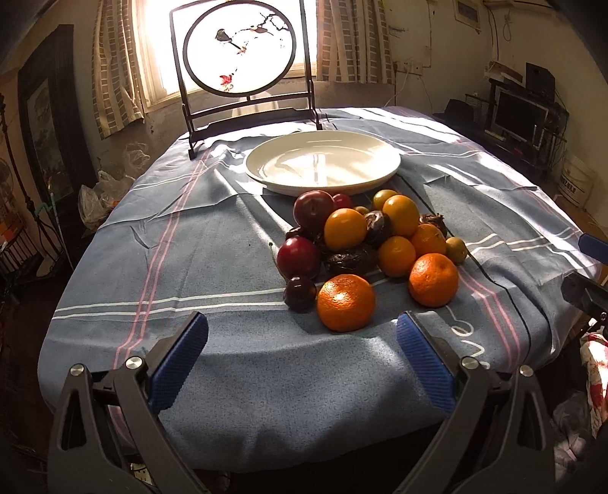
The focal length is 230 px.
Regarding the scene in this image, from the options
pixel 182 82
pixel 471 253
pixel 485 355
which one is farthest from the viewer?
pixel 182 82

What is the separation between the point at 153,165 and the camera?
1.676 feet

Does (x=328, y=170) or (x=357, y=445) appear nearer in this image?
(x=357, y=445)

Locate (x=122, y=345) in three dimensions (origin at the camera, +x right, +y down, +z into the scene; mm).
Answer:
(-169, 91, 158)

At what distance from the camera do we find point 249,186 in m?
0.36

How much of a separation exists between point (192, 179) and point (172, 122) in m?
1.05

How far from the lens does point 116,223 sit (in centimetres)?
32.0

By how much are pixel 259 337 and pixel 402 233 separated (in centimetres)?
15.5

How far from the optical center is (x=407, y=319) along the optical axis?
0.334 feet

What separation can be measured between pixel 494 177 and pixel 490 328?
1.307 feet

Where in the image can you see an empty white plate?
(323, 182)

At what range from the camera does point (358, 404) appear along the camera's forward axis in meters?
0.12

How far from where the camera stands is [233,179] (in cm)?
37.1

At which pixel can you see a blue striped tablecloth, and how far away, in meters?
[190, 266], 0.241 meters

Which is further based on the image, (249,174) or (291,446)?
(249,174)

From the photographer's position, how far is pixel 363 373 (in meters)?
0.13

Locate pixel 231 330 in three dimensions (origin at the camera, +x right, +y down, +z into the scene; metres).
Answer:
(-0.057, 0.066, 0.177)

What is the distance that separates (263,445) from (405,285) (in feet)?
0.57

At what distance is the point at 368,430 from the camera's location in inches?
4.14
